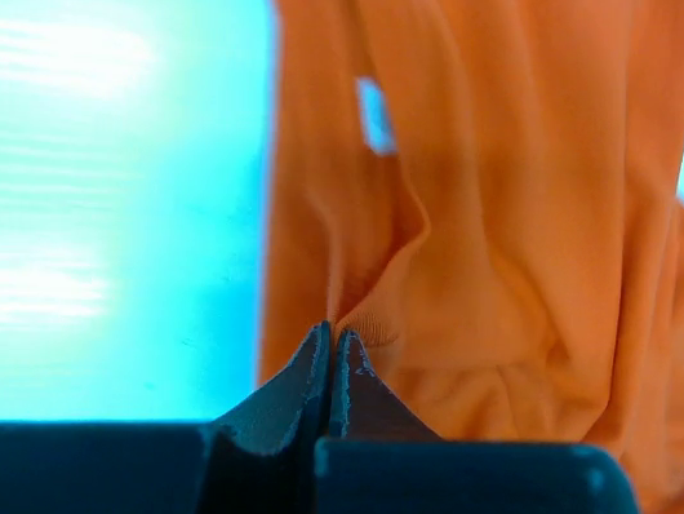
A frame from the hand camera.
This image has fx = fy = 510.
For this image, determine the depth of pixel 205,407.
219 mm, roughly.
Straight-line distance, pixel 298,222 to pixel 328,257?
Around 19 mm.
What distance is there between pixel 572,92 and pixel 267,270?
~151 mm
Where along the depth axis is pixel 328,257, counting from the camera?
It's about 208 mm away.
